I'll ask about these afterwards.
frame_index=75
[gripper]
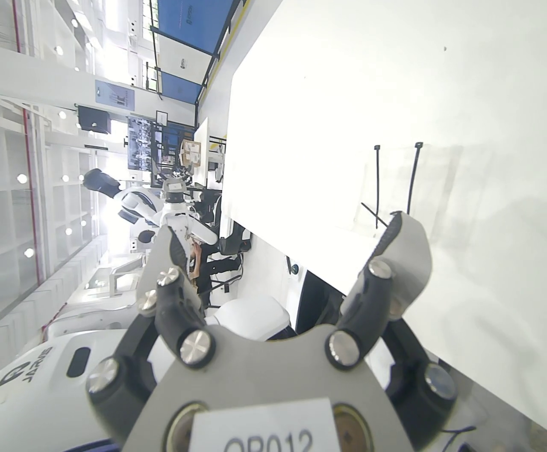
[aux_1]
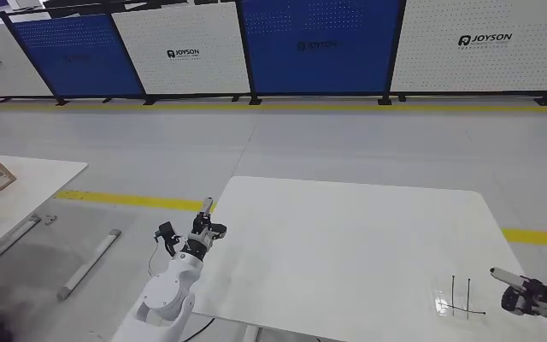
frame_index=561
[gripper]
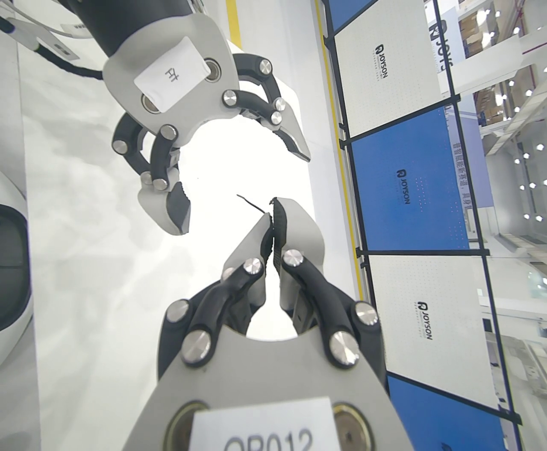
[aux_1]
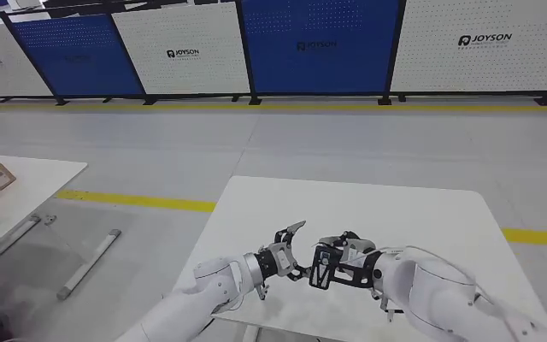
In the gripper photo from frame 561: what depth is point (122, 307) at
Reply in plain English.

Seen from the camera, point (122, 307) lies at a depth of 9.9 inches.

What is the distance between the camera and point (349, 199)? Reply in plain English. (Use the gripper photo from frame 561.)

The distance from the camera to point (349, 199) is 79.4 inches.

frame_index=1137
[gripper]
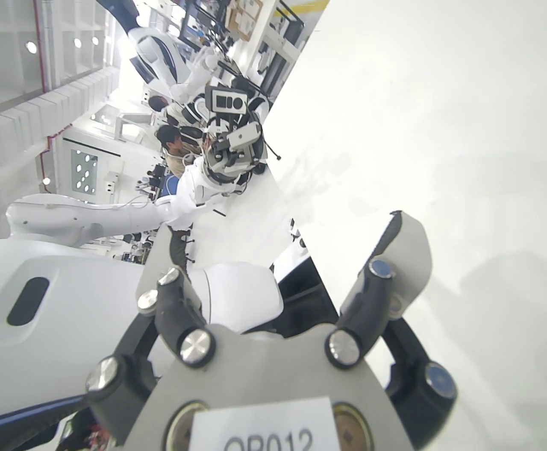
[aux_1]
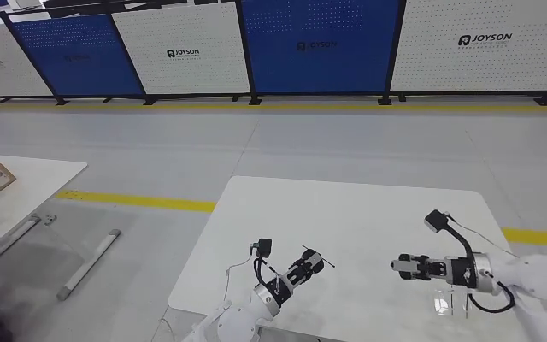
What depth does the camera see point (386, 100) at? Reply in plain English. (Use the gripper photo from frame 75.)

Point (386, 100) is at a depth of 9.4 inches.

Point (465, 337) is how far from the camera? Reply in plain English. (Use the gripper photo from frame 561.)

The distance from the camera to point (465, 337) is 54.6 inches.

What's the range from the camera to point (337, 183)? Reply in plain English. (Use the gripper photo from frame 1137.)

Relative to the camera, point (337, 183) sits at a depth of 13.2 inches.

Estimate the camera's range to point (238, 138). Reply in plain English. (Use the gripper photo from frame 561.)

The distance between the lens and point (238, 138) is 15.7 inches.

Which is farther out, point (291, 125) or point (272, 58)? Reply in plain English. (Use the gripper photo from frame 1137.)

Looking at point (291, 125) and point (272, 58), the one further back is point (272, 58).

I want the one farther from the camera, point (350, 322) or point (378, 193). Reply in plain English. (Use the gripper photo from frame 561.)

In terms of distance to the camera, between point (350, 322) and point (378, 193) the larger belongs to point (378, 193).

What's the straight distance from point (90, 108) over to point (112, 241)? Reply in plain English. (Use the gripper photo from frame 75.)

Taking depth into account, point (90, 108) and point (112, 241) are 113.6 inches apart.

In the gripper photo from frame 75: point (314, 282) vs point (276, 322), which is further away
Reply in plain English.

Ranking point (314, 282) and point (276, 322) by depth, the farther comes out as point (314, 282).

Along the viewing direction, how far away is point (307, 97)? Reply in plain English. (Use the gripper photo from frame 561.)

The distance from the camera to point (307, 97) is 69.0 inches.

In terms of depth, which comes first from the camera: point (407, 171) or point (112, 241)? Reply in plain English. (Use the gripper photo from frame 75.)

From the camera's viewpoint, the closer of point (407, 171) and point (112, 241) is point (407, 171).

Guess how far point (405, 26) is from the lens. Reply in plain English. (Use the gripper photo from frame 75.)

Relative to the camera, point (405, 26) sits at a depth of 8.7 inches.

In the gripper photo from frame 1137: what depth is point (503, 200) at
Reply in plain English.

Along the camera's viewing axis, point (503, 200) is 6.6 inches out.

